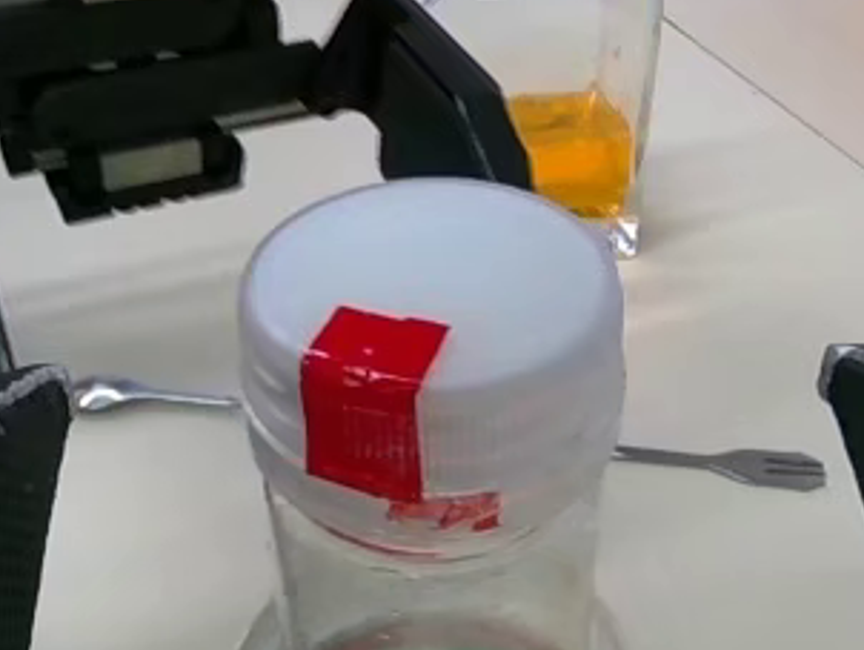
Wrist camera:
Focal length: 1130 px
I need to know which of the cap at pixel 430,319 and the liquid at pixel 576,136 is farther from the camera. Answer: the liquid
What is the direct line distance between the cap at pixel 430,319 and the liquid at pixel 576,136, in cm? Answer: 33.5 cm
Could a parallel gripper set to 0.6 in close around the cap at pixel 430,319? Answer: no
